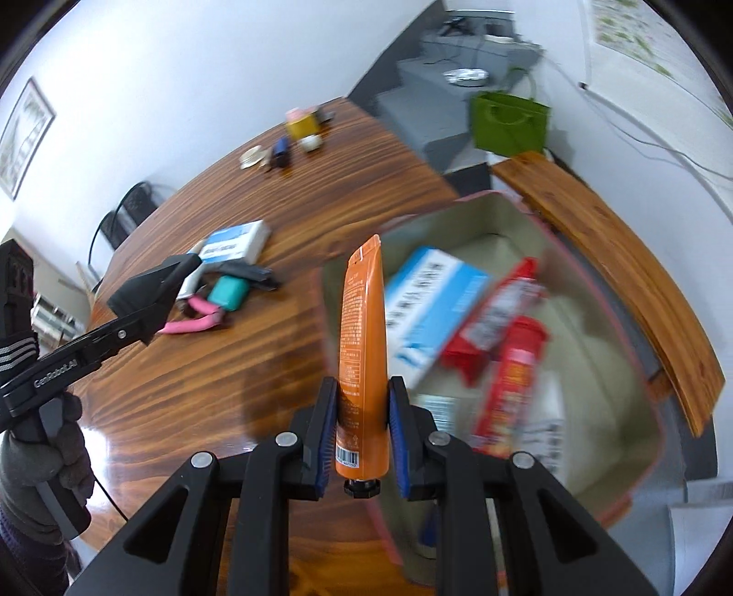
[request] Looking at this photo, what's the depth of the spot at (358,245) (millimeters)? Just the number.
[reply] 301
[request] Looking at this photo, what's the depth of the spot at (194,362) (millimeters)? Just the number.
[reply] 302
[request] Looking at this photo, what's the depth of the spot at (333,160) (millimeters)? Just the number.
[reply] 419
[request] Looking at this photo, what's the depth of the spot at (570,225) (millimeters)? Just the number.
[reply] 550
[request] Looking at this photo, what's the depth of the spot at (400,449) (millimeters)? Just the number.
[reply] 79
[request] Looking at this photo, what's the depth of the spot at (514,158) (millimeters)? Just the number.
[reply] 722
